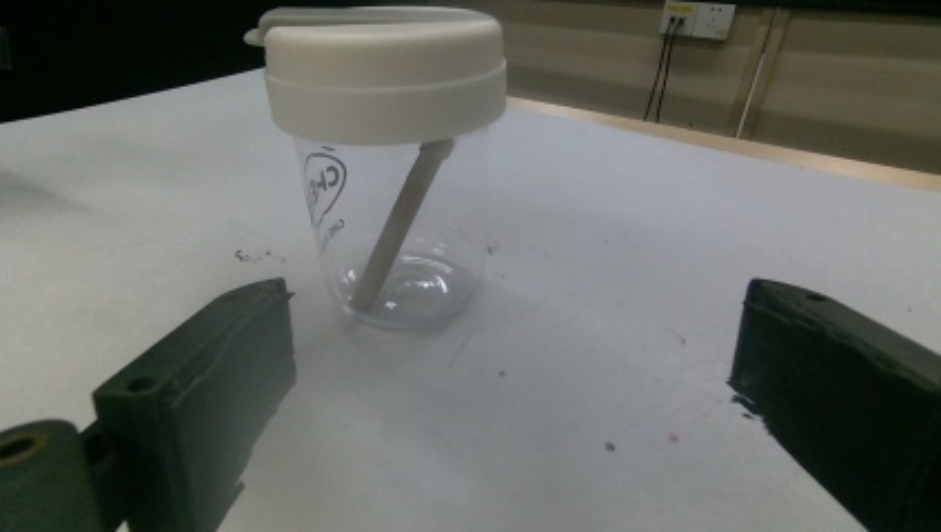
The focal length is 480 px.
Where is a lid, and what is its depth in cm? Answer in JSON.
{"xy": [387, 74], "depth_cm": 13.4}
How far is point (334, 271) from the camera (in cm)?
19.1
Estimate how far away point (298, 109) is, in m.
0.145
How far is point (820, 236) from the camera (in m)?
0.269
